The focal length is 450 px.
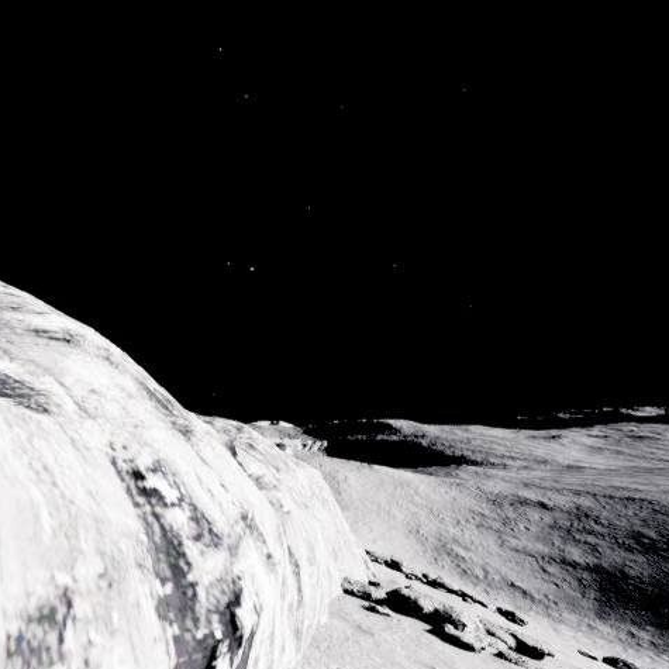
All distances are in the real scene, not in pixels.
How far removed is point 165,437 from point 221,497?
73 cm

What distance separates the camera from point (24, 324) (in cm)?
417

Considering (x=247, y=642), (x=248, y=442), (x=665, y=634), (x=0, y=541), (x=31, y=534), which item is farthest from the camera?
(x=665, y=634)

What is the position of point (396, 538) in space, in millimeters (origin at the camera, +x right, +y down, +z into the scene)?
(8594, 28865, 63001)

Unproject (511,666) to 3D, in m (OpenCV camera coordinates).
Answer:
(3.51, 6.62, 8.91)

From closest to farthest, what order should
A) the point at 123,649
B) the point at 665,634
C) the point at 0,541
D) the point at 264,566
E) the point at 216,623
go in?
the point at 0,541, the point at 123,649, the point at 216,623, the point at 264,566, the point at 665,634

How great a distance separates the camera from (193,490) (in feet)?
11.9

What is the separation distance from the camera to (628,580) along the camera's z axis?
5866cm

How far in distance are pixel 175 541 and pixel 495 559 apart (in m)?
71.1

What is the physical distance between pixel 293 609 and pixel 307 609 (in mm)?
1192

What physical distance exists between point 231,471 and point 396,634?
6227 millimetres

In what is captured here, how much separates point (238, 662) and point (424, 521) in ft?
252

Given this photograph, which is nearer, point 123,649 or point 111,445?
point 123,649

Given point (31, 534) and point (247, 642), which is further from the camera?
point (247, 642)

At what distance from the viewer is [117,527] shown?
256cm

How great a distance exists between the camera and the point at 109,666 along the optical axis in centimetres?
206

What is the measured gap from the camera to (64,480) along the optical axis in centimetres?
240

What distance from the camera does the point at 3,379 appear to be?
10.2 feet

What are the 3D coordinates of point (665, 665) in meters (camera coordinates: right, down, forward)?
(28.55, 28.74, 39.12)

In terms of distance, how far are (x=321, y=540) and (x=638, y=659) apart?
48.7 m

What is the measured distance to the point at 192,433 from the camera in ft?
14.8

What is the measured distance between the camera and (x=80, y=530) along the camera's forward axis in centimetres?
227

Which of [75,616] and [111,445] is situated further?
[111,445]
